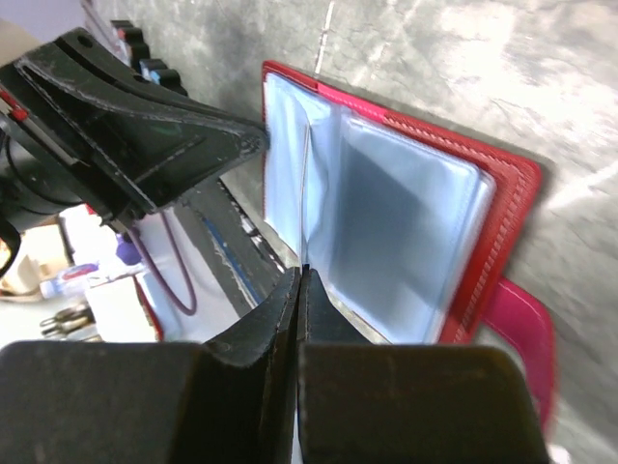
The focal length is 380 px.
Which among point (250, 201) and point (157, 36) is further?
point (157, 36)

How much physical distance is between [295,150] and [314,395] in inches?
6.89

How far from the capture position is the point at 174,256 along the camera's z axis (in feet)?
1.76

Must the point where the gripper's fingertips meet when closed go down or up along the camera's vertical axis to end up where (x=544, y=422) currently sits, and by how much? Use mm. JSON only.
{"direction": "down", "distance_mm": 49}

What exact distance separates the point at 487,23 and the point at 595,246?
0.233 ft

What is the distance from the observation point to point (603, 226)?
0.10 metres

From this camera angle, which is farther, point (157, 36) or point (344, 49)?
point (157, 36)

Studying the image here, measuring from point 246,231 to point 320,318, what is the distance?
0.707ft

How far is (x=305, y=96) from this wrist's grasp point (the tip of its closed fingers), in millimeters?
88

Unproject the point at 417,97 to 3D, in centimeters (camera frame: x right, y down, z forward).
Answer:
(3.7, -4.8, 13.7)

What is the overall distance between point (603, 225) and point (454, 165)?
44 mm

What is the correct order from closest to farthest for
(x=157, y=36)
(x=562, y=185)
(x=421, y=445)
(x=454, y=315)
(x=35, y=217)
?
(x=421, y=445)
(x=562, y=185)
(x=454, y=315)
(x=35, y=217)
(x=157, y=36)

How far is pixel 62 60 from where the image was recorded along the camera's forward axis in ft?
0.62

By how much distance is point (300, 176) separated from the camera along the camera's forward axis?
19.7cm

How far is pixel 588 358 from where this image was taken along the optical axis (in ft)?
0.38

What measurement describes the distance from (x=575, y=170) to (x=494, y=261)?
0.123ft

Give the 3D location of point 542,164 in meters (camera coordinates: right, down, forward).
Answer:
(0.066, -0.019, 0.110)

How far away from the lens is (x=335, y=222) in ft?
0.61

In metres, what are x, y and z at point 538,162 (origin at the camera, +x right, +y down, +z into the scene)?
(0.065, -0.020, 0.110)

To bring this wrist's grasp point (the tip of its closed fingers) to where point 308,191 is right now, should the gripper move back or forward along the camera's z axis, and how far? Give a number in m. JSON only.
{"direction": "forward", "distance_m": 0.044}

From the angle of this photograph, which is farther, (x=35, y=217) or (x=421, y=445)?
(x=35, y=217)

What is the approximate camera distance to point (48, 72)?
0.589 ft

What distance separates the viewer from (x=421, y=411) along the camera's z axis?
0.03 meters

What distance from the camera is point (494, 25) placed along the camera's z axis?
0.11m

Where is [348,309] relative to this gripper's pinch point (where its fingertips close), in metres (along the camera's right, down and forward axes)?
(0.023, 0.026, 0.061)

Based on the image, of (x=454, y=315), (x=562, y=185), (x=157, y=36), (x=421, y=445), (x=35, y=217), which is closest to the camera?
(x=421, y=445)
